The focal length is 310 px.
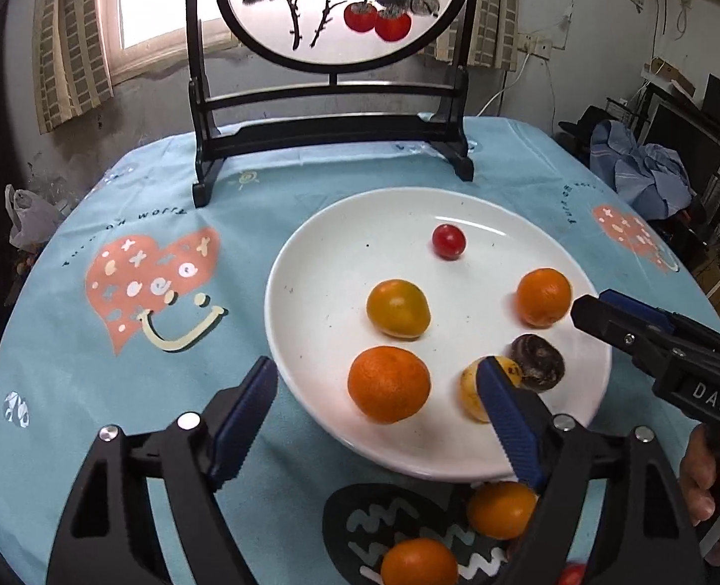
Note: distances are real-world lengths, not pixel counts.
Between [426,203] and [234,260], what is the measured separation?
187 millimetres

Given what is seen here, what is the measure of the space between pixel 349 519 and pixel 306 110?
41.26 inches

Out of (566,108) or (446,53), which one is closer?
(446,53)

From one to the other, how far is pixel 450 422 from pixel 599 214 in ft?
1.182

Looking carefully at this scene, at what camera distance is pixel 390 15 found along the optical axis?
246 millimetres

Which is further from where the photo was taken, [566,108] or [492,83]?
[566,108]

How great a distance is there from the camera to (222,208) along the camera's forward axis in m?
0.300

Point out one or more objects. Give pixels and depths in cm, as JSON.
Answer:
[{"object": "white plate", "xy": [306, 270], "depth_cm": 22.9}]

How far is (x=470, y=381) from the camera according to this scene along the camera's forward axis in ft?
0.519

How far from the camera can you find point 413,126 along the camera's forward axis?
37.9cm

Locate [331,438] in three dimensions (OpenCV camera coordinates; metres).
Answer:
(-0.017, 0.085, 0.165)

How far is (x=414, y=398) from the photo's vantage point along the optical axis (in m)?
0.154

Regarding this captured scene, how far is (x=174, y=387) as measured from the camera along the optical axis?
0.177 m

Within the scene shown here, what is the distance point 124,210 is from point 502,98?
1173 millimetres

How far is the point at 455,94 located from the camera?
0.339m

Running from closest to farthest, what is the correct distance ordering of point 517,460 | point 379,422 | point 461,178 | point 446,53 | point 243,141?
point 517,460, point 379,422, point 243,141, point 461,178, point 446,53

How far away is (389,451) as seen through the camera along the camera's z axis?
0.136 meters

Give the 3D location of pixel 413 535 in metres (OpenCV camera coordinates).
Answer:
(0.027, 0.134, 0.129)
